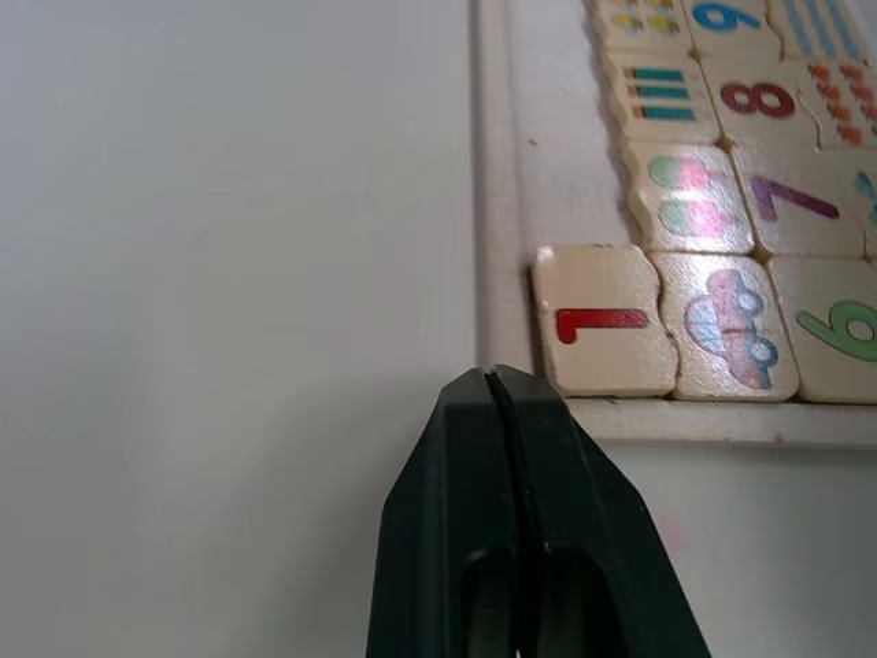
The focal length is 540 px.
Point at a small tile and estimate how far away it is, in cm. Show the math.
Position in the image: (607, 346)
Opposite edges: (540, 330), (656, 312)
Size in the image = √((656 − 540)² + (330 − 312)²) = 117 px
Physical size ≈ 2.7 cm
Distance = focal length × physical size / size in the image = 540 × 2.7 / 117 = 12.5 cm
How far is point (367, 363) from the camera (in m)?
0.115
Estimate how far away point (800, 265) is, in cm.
12.8
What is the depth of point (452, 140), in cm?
14.5
